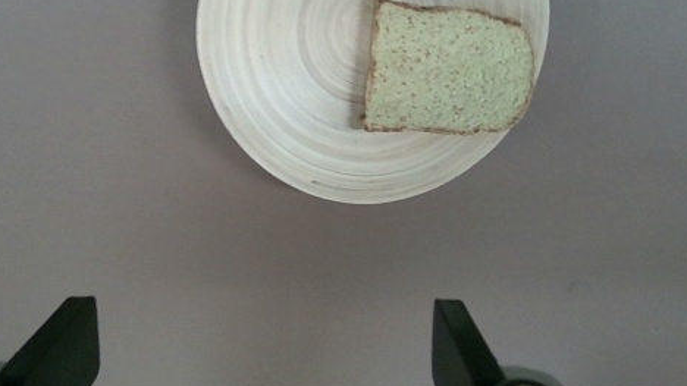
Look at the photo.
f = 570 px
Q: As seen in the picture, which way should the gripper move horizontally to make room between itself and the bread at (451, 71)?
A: left
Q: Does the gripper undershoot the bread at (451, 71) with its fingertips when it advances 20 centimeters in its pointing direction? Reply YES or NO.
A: YES
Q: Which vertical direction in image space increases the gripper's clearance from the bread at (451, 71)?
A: down
